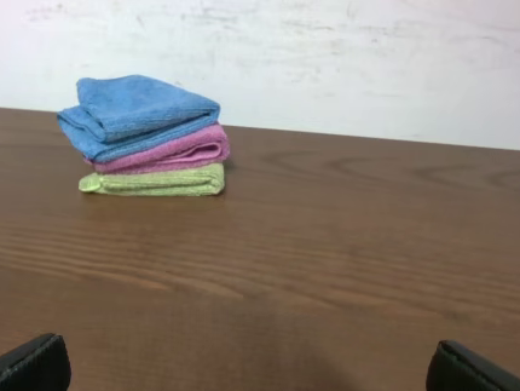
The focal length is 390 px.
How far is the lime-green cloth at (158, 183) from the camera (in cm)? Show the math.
Physical size: about 15.6 cm
Edge pixels: (80, 190), (222, 178)
Size in pixels = sqrt((222 - 80)^2 + (190 - 178)^2) = 143 px
Distance from the camera = focal length * physical size / size in pixels = 390 * 15.6 / 143 = 42.5 cm
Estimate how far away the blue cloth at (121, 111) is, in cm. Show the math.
Physical size: about 14.5 cm
Edge pixels: (63, 129), (188, 92)
Size in pixels = sqrt((188 - 63)^2 + (129 - 92)^2) = 130 px
Distance from the camera = focal length * physical size / size in pixels = 390 * 14.5 / 130 = 43.5 cm
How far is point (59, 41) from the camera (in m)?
0.605
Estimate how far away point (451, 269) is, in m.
0.356
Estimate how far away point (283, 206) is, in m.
0.430
